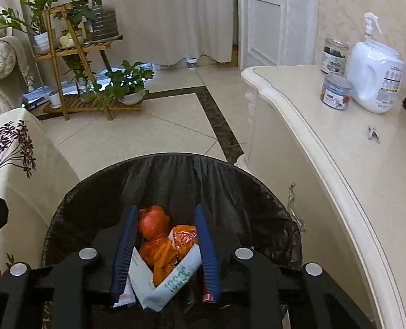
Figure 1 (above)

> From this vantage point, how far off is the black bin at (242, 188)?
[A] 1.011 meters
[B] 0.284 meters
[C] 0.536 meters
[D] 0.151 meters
B
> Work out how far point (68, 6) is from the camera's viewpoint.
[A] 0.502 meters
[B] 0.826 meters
B
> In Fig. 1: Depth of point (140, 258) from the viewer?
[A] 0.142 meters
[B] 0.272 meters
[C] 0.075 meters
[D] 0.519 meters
B
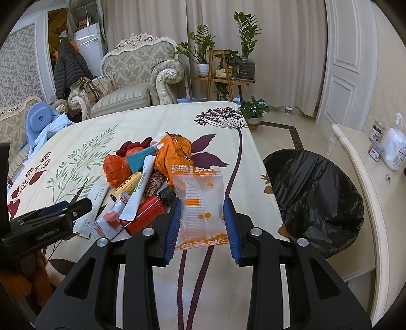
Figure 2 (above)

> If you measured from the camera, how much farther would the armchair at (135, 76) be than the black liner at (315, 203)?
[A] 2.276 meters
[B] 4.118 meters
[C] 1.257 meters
C
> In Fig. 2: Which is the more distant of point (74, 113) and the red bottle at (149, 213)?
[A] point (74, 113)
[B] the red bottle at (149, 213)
A
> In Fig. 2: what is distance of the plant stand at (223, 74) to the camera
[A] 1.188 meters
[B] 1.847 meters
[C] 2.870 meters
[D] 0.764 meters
A
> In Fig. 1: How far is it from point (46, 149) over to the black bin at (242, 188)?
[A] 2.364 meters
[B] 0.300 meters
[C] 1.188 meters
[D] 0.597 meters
B
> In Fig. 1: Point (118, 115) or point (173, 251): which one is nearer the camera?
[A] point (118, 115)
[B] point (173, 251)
B
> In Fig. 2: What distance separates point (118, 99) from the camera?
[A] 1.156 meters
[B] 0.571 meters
A
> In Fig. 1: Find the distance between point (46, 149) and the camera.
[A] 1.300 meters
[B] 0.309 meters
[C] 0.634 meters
B
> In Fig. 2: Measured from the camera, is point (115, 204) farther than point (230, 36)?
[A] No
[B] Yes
A
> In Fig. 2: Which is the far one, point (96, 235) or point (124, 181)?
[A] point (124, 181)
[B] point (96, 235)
A
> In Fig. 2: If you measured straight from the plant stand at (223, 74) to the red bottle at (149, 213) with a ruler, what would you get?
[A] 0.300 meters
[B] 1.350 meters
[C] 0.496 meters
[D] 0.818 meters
B
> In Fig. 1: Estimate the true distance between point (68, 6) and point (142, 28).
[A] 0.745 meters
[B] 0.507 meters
A
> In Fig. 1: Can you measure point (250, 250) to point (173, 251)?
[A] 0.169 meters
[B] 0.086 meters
A
